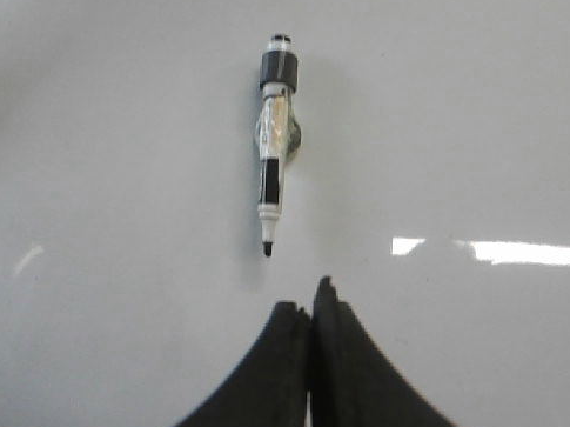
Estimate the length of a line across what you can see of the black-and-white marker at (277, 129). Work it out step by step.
Physical size: about 12.0 cm
Endpoints: (277, 34), (277, 221)
Size in pixels = 221 - 34 = 187 px
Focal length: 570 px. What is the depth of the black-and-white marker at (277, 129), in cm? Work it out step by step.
Depth = focal length * physical size / size in pixels = 570 * 12.0 / 187 = 36.6 cm
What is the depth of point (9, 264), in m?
0.38
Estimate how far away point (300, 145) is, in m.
0.38
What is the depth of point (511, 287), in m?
0.36
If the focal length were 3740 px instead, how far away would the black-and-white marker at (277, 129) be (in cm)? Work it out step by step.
Depth = focal length * physical size / size in pixels = 3740 * 12.0 / 187 = 240.0 cm
